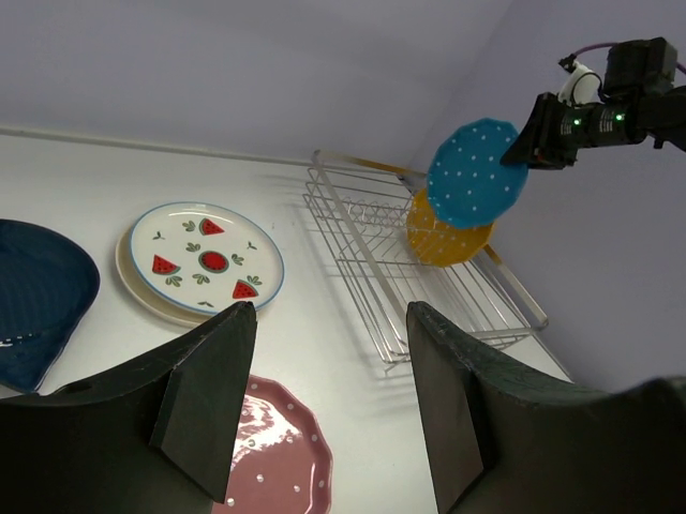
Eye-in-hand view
Can I get the width of the fruit-marked plate seen at (198, 254) (centimetres)? No need to be exact.
20cm
Tell me which of the fruit-marked plate seen at (198, 254) and the pink dotted plate seen at (282, 454) sits nearer to the lens.
the pink dotted plate
I'm trying to figure out if the dark blue plate seen at (48, 275) or the dish rack seen at (358, 202) is closer to the camera. Which?
the dark blue plate
